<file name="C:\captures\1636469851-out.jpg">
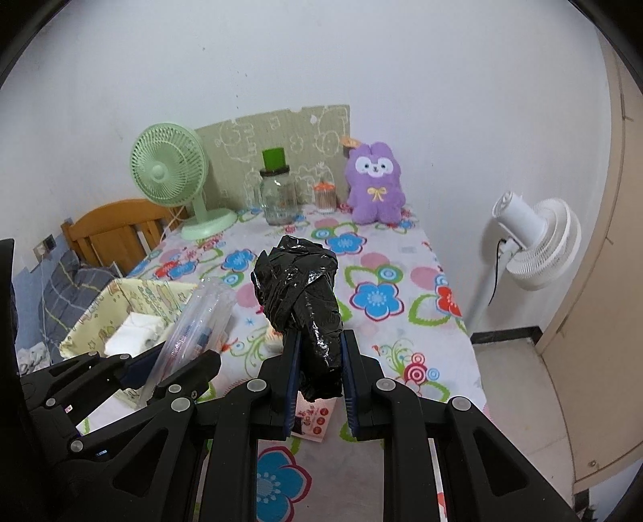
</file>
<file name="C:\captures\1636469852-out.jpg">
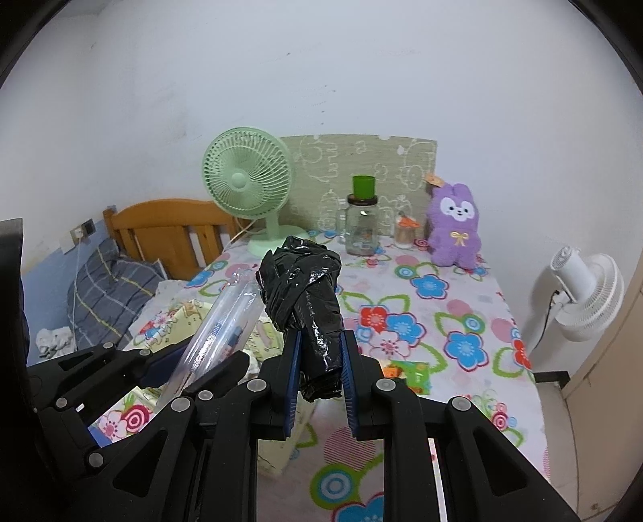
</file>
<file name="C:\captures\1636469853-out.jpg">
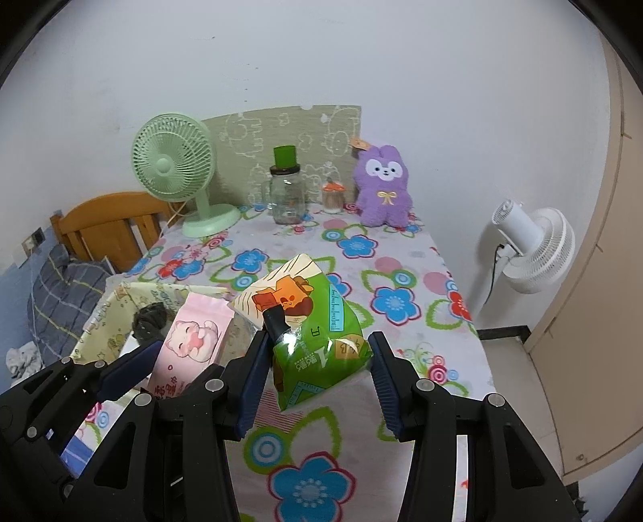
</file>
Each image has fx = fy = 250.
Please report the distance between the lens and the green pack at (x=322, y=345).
10.9 centimeters

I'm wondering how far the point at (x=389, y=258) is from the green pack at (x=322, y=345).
39.1 centimeters

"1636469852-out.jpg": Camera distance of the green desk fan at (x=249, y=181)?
47.1 centimeters

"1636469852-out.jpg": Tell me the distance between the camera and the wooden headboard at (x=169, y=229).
86.9 centimeters

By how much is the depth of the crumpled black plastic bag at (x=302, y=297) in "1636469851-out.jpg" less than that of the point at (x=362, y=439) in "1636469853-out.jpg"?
10.1 centimeters

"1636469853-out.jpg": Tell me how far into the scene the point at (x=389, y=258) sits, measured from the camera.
46.9 centimeters

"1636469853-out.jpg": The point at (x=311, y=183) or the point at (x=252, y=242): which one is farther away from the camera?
The point at (x=311, y=183)

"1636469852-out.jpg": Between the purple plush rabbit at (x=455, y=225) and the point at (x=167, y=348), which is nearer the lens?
The point at (x=167, y=348)

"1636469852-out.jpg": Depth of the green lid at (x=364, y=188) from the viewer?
51.9 centimeters

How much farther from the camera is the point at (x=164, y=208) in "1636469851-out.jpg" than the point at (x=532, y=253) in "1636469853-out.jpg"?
20.2 centimeters

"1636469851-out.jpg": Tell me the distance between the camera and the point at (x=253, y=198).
71.5 centimeters

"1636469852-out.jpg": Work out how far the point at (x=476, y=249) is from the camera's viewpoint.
50.6 centimeters

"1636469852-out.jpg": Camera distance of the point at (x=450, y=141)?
50.4 centimeters

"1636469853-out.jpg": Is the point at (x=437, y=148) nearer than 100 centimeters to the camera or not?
Yes

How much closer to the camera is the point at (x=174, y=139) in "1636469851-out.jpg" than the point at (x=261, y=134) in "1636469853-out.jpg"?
17.6 centimeters

